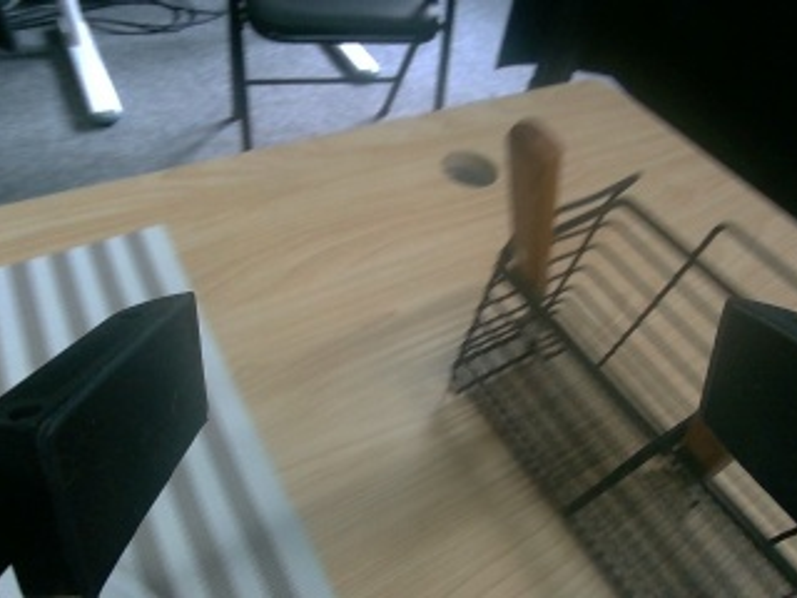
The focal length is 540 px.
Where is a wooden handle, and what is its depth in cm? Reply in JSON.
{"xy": [534, 143], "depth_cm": 15.3}
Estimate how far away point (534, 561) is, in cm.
27.1
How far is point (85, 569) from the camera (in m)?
0.06
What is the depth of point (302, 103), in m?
1.55
